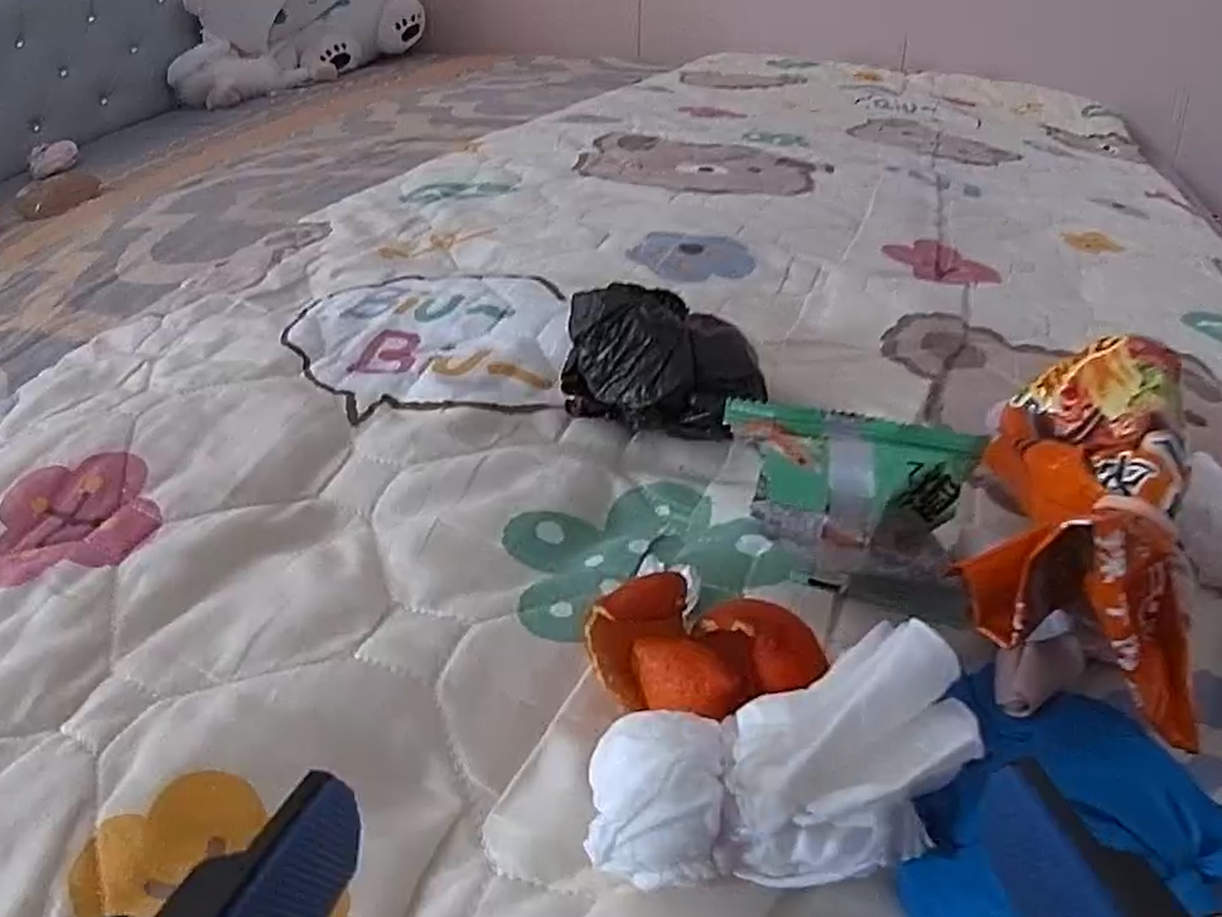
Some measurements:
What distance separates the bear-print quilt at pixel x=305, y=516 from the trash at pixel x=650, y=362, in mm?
That's roughly 139 mm.

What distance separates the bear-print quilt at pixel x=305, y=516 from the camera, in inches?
10.1 in, roughly.

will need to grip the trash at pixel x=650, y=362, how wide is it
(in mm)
Just about 73 mm.

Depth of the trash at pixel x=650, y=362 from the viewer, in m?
0.282 m.

